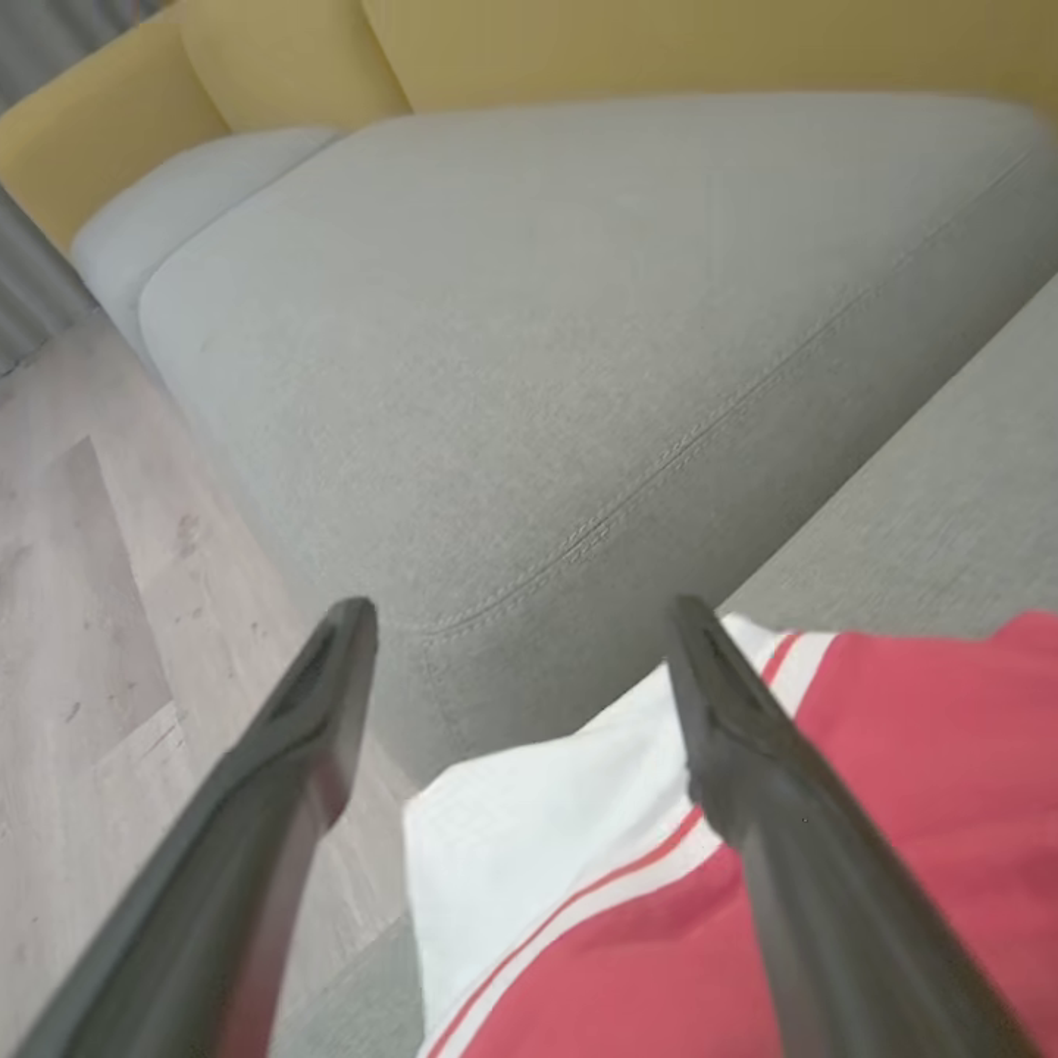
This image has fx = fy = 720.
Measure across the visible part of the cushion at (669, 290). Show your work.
True span: about 56.0 cm
Edge pixels: (273, 556), (954, 99)
Span in pixels = sqrt((954 - 273)^2 + (556 - 99)^2) = 820 px
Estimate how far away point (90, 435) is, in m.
1.826
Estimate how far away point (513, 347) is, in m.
0.443
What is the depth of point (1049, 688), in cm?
16.5
